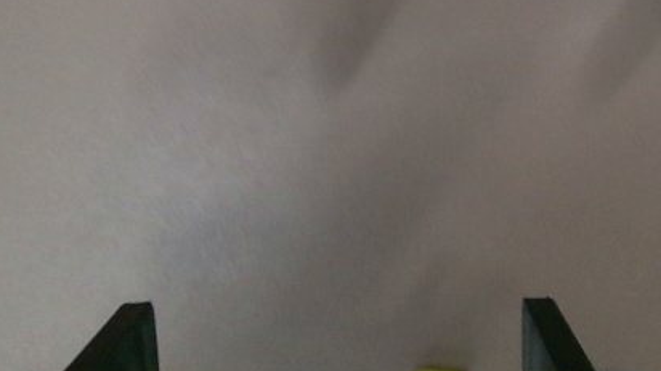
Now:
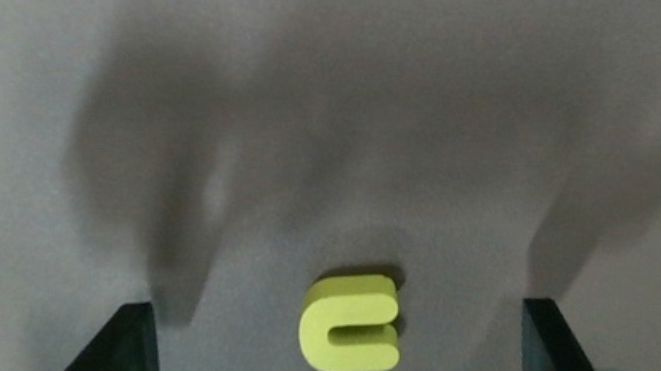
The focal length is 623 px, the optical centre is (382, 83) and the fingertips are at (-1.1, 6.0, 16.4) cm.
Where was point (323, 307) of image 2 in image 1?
out of view
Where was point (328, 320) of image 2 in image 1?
out of view
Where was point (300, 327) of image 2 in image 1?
out of view
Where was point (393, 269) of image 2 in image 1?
[463, 370]
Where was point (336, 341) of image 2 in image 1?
out of view
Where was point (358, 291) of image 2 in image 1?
out of view
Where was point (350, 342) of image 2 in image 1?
out of view
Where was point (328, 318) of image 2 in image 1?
out of view
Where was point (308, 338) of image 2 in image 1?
out of view
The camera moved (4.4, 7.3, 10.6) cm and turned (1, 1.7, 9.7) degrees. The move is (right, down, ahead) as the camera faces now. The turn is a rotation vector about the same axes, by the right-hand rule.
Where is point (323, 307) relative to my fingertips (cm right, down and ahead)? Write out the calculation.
In image 1: out of view, so can't triangulate
Estimated depth ≈ 14.7 cm
Right of the camera = (x − centre x) × depth / focal length = (323 − 382) × 14.7 / 623 = -1.4 cm
Down from the camera = (y − centre y) × depth / focal length = (307 − 83) × 14.7 / 623 = 5.3 cm
From the fingertips = (right, down, depth) − fingertips = (-1.4, 5.3, 14.7) − (-1.1, 6.0, 16.4) = (-0.3, -0.7, -1.7) cm
Between the fingers? yes
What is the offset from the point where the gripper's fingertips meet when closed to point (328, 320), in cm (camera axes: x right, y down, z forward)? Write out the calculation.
In image 1: out of view, so can't triangulate
Estimated depth ≈ 14.8 cm
Right of the camera = (x − centre x) × depth / focal length = (328 − 382) × 14.8 / 623 = -1.3 cm
Down from the camera = (y − centre y) × depth / focal length = (320 − 83) × 14.8 / 623 = 5.6 cm
From the fingertips = (right, down, depth) − fingertips = (-1.3, 5.6, 14.8) − (-1.1, 6.0, 16.4) = (-0.2, -0.4, -1.6) cm
Between the fingers? yes
